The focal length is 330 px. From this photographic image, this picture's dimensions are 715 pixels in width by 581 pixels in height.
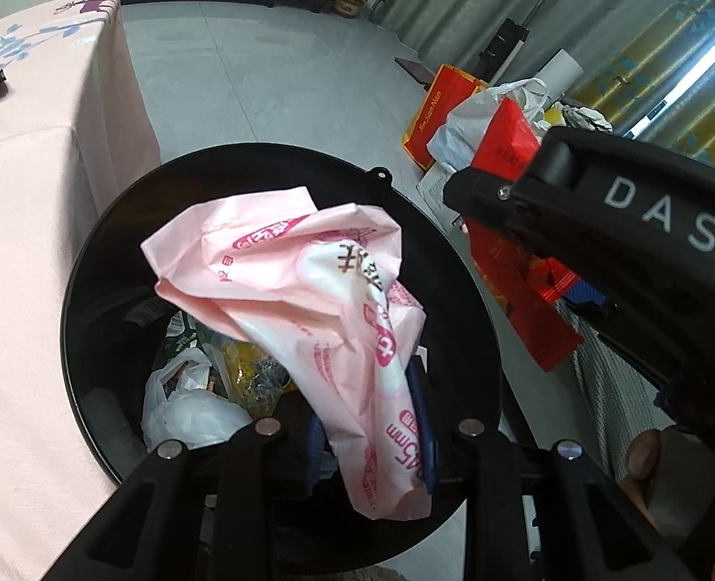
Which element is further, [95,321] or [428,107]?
[428,107]

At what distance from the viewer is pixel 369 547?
0.108 meters

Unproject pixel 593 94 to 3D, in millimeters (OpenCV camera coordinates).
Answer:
(1141, -956, 1059)

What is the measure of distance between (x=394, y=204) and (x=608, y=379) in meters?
0.457

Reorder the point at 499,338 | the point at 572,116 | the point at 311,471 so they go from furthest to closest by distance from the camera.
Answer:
1. the point at 572,116
2. the point at 499,338
3. the point at 311,471

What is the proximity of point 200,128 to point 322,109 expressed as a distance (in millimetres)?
428

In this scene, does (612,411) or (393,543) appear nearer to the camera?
(393,543)

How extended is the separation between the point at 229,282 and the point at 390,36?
2.487 meters

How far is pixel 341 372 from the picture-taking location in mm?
89

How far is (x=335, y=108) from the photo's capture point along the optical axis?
99.0cm

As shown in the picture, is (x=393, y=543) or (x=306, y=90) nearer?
(x=393, y=543)

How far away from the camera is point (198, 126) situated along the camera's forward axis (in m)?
0.692

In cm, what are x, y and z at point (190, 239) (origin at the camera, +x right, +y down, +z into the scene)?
(-5.7, -1.7, 10.0)

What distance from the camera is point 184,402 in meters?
0.152

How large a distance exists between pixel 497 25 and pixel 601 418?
78.61 inches

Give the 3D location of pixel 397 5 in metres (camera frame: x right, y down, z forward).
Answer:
(0.269, -2.089, 1.702)

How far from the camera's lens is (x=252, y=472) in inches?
2.35

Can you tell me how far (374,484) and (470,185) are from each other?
0.102 meters

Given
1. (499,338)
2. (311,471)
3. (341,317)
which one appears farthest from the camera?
(499,338)

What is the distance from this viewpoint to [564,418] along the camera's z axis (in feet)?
1.638

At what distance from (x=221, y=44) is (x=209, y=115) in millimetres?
529

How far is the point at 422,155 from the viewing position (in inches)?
39.36

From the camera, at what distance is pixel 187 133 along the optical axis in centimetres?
66.9
